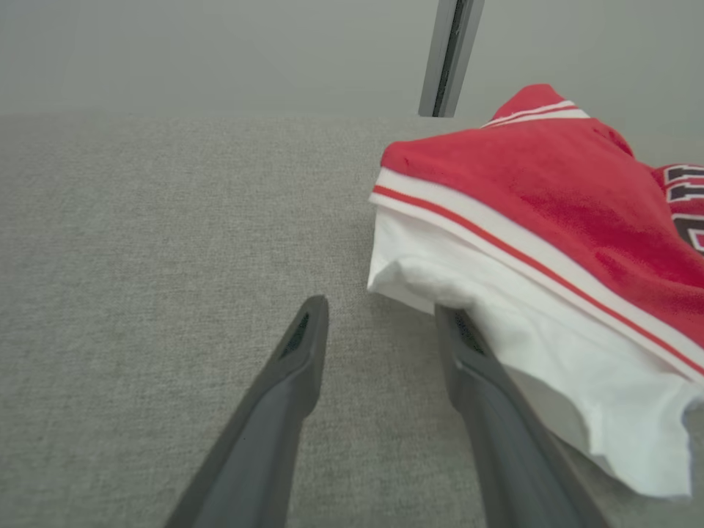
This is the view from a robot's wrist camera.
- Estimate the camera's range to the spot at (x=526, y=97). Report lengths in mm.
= 201
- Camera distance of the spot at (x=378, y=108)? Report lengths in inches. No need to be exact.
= 26
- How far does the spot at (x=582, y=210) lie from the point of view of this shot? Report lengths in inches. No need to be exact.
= 6
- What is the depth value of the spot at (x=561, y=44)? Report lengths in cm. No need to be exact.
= 58
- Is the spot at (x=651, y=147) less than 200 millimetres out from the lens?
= no
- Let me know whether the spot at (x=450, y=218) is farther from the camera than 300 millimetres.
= no
